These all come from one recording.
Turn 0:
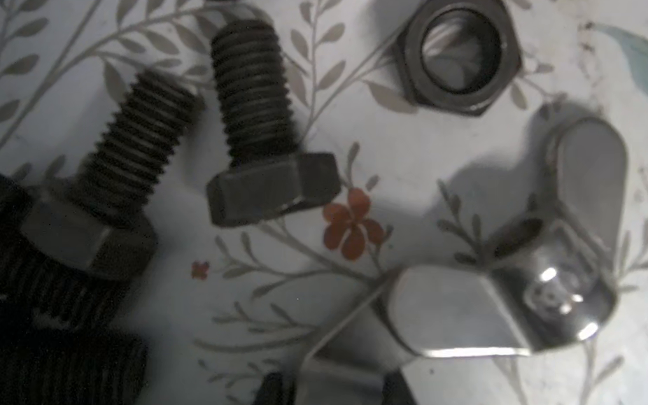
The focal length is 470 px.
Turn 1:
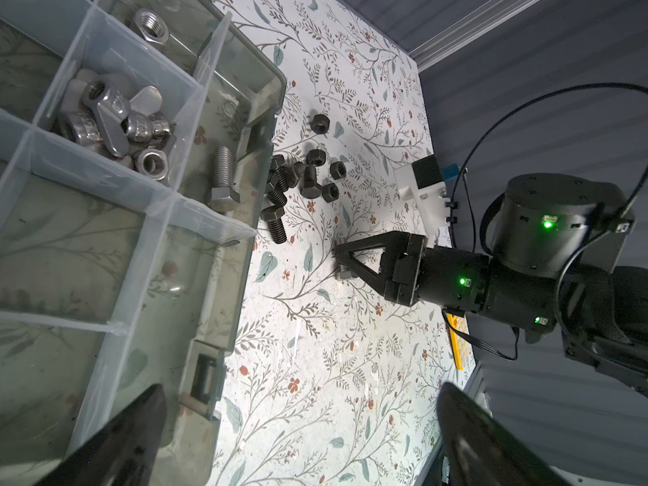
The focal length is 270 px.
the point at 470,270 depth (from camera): 26.9 cm.
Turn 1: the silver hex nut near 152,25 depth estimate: 19.7 cm.
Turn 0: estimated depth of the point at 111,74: 9.7 cm.
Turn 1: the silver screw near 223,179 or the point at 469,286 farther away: The point at 469,286.
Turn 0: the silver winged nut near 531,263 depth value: 8.7 cm.
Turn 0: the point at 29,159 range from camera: 10.1 cm.
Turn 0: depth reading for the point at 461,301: 9.2 cm.
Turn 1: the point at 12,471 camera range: 12.5 cm.
